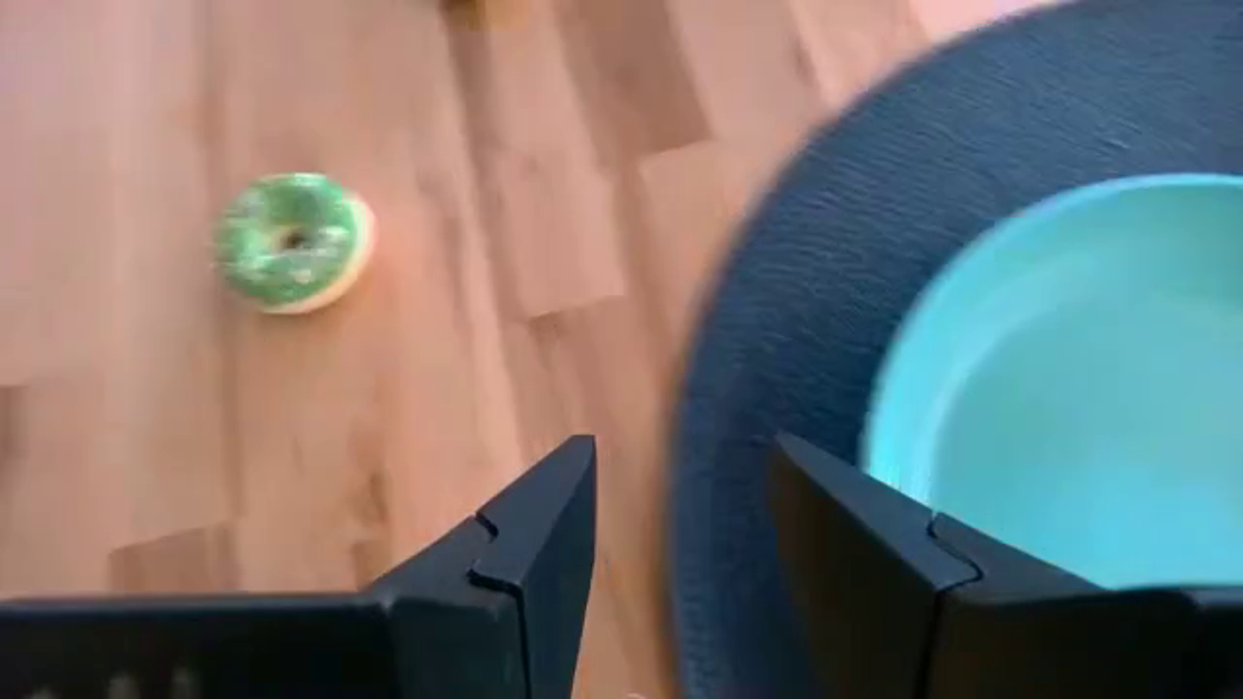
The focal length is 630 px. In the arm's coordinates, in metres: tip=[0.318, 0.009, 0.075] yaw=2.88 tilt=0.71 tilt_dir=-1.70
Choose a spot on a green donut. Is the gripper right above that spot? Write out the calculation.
Green donut: pixel (294, 237)
Going straight down, the gripper lands at: (699, 508)
Offset right in the picture ≈ -0.133 m
Offset up in the picture ≈ 0.087 m
Picture right, in the arm's axes = (cos(yaw), sin(yaw)) = (cos(2.88), sin(2.88)) = (-0.966, 0.259)
Picture up, in the arm's axes = (-sin(yaw), cos(yaw)) = (-0.259, -0.966)
Move = offset right × picture right + offset up × picture up = -0.133 × (-0.966, 0.259) + 0.087 × (-0.259, -0.966) = (0.106, -0.118) m
Target = tip + move = (0.318, 0.009) + (0.106, -0.118) = (0.424, -0.109) m
Length of the move = √(0.106² + (-0.118)²) = 0.159 m
Lined up (within 0.02 m)? 0.159 ≥ 0.02, so no
